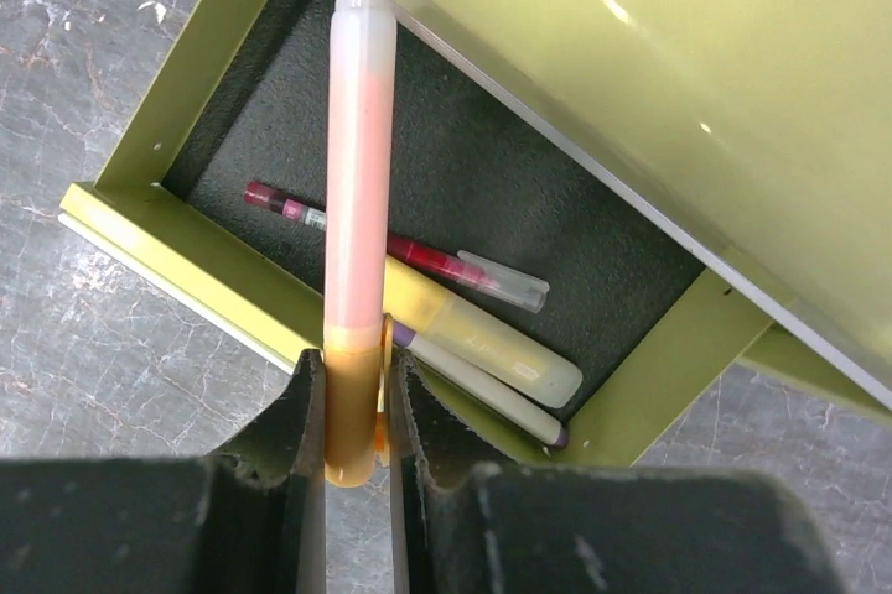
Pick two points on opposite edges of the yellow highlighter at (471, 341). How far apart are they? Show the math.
Actual span ≈ 2.3 cm
Opposite edges: (462, 358), (488, 313)
Span in the image = √((488 − 462)² + (358 − 313)²) = 52 px
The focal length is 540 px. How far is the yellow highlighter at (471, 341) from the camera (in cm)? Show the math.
Depth = focal length × actual span / span in the image = 540 × 2.3 / 52 = 23.9 cm
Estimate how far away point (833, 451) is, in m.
0.286
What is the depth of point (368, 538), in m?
0.290
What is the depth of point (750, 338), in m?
0.199
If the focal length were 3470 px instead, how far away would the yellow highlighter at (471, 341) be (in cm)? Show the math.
Depth = focal length × actual span / span in the image = 3470 × 2.3 / 52 = 153.5 cm
